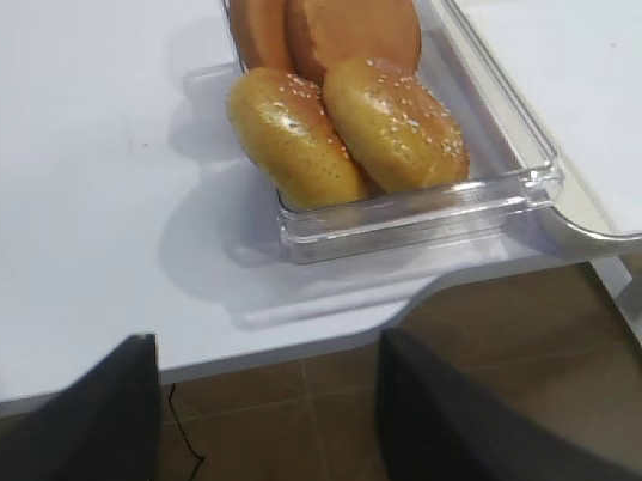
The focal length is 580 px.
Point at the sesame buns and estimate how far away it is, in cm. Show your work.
Position in the image: (349, 120)
Endpoints: (351, 58), (435, 186)
Apparent size = √((435 − 351)² + (186 − 58)²) = 153 px
Actual size ≈ 7.5 cm
Depth = focal length × actual size / apparent size = 580 × 7.5 / 153 = 28.4 cm
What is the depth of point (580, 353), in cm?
113.7
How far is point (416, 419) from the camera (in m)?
0.096
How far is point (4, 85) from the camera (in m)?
0.407
